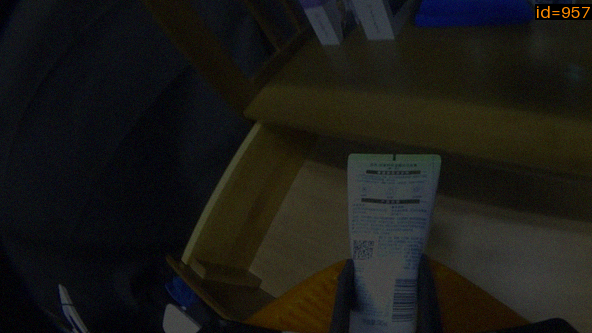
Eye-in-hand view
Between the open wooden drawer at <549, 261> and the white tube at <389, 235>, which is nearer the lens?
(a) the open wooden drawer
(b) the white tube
b
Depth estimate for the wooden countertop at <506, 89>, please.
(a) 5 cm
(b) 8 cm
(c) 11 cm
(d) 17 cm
d
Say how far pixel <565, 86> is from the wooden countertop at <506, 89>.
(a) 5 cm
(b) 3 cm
a
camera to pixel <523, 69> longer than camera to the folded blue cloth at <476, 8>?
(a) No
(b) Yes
a
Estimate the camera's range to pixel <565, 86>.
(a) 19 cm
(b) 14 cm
b
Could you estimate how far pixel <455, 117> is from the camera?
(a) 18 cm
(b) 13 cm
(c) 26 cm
a
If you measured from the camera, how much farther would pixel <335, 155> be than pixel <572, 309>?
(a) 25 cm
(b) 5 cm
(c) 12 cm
a
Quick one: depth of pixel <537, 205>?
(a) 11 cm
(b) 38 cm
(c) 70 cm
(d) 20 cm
d
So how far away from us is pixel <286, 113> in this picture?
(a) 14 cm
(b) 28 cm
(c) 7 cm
b
